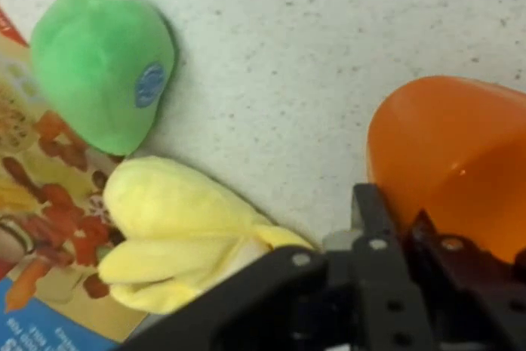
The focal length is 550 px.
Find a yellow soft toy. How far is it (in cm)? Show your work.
Location: (198, 233)
Opposite edges: (145, 310), (226, 187)
Apparent size = sqrt((226 - 145)^2 + (310 - 187)^2) = 147 px
Actual size ≈ 7.4 cm
Depth = focal length * actual size / apparent size = 550 * 7.4 / 147 = 27.7 cm
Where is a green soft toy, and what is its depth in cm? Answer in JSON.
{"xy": [101, 44], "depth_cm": 23.3}
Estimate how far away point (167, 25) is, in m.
0.273
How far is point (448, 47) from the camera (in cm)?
22.3
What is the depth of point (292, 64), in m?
0.255
